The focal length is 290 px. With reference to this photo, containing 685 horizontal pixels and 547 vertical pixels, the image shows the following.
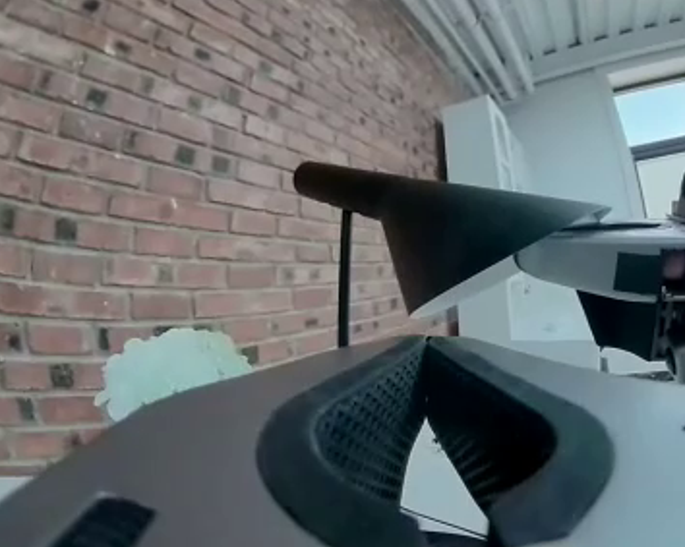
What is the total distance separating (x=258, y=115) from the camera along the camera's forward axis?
2.208 ft

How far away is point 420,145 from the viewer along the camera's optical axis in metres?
1.229

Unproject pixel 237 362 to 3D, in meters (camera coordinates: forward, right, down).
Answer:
(0.289, -0.100, 0.085)

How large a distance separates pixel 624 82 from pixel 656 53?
0.410m

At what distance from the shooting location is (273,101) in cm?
69.9

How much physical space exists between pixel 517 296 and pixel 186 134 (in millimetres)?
1361

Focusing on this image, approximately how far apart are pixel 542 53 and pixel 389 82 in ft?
6.472

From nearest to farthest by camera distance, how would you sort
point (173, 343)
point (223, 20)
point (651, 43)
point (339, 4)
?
point (173, 343), point (223, 20), point (339, 4), point (651, 43)

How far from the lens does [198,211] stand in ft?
1.976

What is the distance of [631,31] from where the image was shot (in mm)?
1081

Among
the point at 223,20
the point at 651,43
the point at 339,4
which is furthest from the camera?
the point at 651,43

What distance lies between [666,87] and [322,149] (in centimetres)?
310.5

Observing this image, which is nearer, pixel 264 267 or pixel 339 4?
pixel 264 267

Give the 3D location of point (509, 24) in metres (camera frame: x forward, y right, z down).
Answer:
(1.445, 1.206, -1.888)

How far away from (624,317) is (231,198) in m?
0.696

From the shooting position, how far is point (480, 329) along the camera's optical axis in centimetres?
120.3

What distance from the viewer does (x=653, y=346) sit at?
12.3 cm

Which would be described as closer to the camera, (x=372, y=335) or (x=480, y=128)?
(x=372, y=335)

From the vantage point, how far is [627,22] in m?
1.022

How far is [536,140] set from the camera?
6.222ft

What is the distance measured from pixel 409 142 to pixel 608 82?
210.4cm

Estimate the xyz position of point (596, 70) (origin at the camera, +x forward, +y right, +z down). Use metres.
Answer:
(1.443, 2.099, -1.639)

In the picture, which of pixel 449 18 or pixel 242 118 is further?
pixel 449 18
